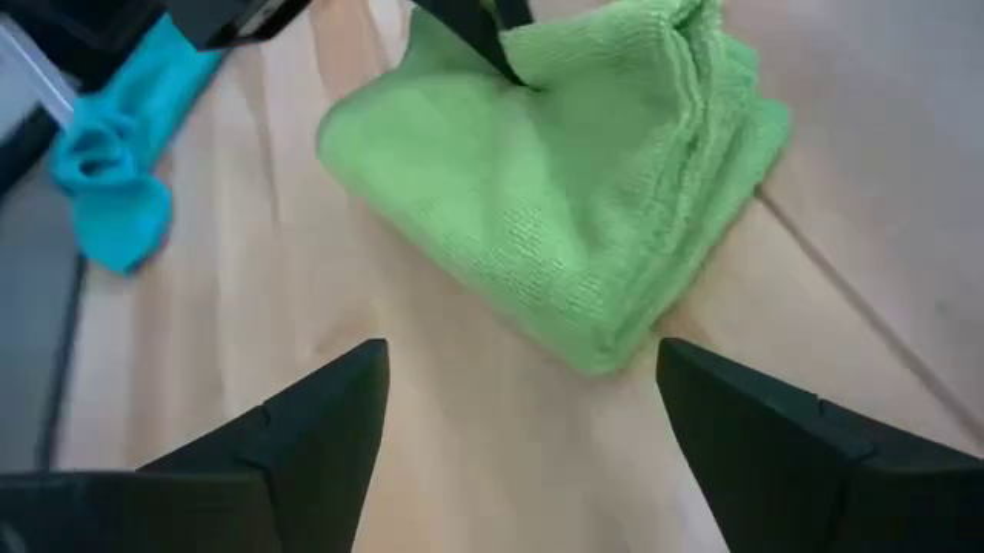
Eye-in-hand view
| Vertical end effector aim correction toward the green towel seen at (577, 217) (wrist cam) | up |
| the green towel seen at (577, 217) lateral side relative to the gripper | right |
| the teal towel seen at (116, 154) left-right relation to gripper | left |
